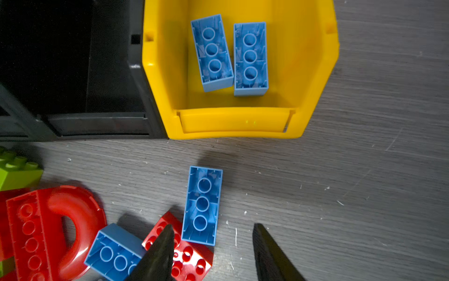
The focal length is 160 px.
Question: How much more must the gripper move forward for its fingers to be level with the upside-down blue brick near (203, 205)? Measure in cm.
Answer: roughly 4.7 cm

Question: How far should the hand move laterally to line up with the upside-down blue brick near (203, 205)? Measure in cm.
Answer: left by 1.0 cm

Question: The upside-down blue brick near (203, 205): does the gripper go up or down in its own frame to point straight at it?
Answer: down

